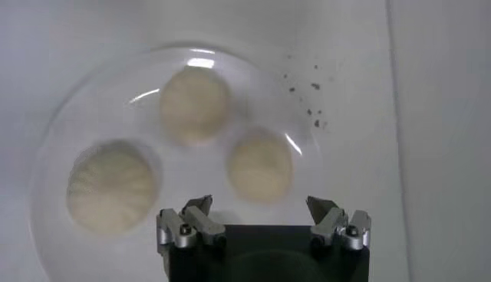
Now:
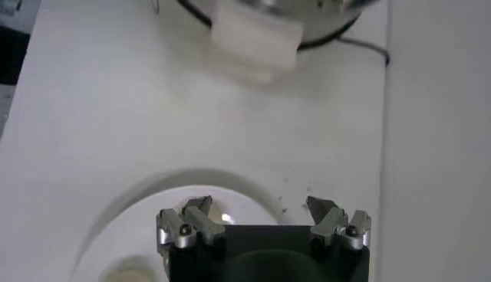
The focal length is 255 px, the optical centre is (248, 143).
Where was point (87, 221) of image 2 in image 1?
[52, 104]
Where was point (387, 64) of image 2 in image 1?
out of view
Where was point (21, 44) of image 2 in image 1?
out of view
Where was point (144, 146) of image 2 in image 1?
[115, 16]
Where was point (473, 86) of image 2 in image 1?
out of view
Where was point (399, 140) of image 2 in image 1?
[405, 14]
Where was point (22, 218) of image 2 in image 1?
out of view
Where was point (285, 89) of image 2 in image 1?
out of view
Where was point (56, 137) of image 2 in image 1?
out of view
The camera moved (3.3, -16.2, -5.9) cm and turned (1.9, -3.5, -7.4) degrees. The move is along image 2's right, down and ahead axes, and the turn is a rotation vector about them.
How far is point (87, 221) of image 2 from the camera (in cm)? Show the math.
Match in image 1: (52, 104)
Lens distortion: small
With the camera's turn undone = (52, 104) rotated by (-1.9, 3.5, 7.4) degrees = (82, 91)
Shift in y = 91 − 221 = -130 px
Pixels from centre = 91 − 143 = -52 px
Depth = (focal length × move down − pixels from centre × move ahead) / shift = (255 × (-16.2) − (-52) × (-5.9)) / (-130) = (-4131 − 306.8) / (-130) = -4437.8 / (-130) = 34.1 cm
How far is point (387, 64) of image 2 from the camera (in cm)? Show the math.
Match in image 1: out of view, so can't triangulate
Estimated depth ≈ 53.2 cm
